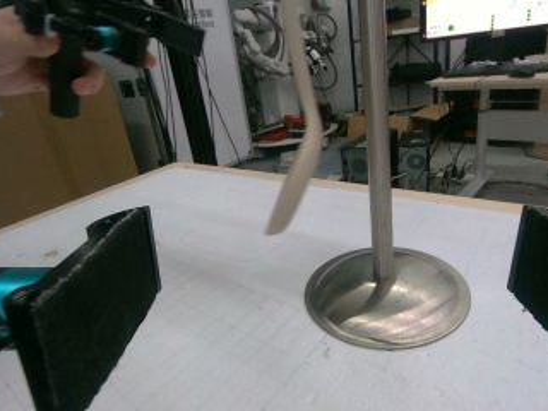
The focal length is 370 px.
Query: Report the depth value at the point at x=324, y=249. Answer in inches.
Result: Around 17.0 inches.
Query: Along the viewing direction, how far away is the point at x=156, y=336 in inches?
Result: Around 13.3 inches.
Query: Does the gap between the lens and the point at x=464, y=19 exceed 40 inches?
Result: Yes.
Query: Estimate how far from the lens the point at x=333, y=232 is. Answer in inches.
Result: Around 18.3 inches.
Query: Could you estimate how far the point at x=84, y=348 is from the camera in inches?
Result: Around 2.5 inches.
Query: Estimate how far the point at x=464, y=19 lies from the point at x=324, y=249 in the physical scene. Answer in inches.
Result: Around 65.6 inches.
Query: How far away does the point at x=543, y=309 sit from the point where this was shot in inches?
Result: Around 3.0 inches.
